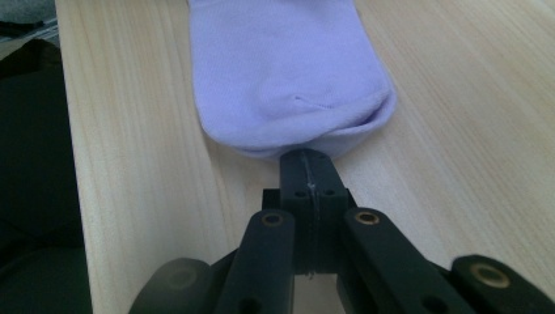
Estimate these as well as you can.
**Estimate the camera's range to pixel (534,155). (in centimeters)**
11.0 cm

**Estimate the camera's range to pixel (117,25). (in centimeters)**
16.0 cm

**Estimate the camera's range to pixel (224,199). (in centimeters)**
11.6 cm

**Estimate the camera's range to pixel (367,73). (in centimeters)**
11.1 cm

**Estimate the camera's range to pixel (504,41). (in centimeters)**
13.0 cm

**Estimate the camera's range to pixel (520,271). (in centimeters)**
9.6 cm

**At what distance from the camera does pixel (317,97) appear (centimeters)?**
10.5 cm

